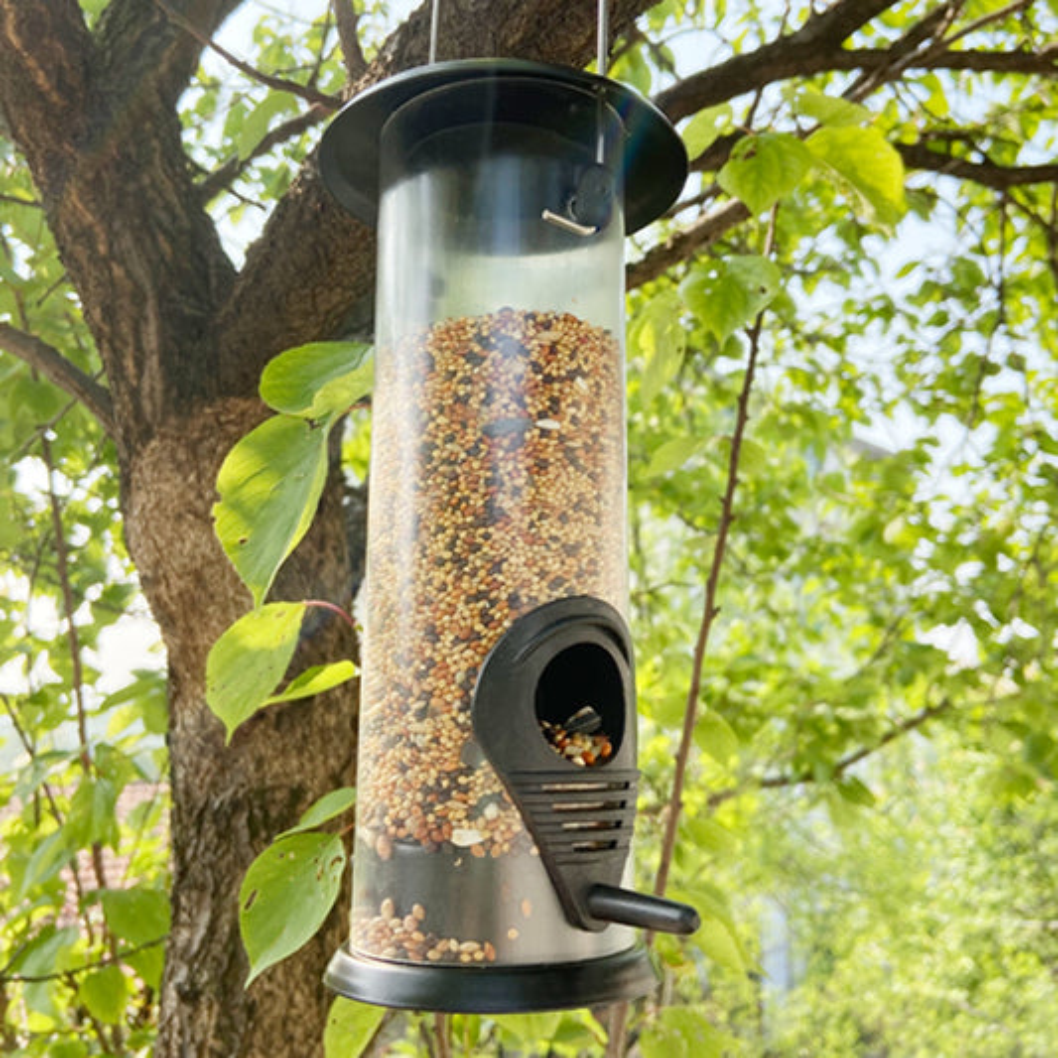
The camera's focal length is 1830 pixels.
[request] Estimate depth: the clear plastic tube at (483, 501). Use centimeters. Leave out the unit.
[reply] 49.7
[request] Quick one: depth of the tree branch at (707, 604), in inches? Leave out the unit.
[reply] 24.6
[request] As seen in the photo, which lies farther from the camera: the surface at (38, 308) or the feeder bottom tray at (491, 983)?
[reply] surface at (38, 308)
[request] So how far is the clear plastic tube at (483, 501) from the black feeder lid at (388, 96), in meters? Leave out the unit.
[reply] 0.114
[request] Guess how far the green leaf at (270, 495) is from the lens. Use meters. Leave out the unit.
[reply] 0.465
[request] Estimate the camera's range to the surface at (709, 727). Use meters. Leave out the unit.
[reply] 0.672
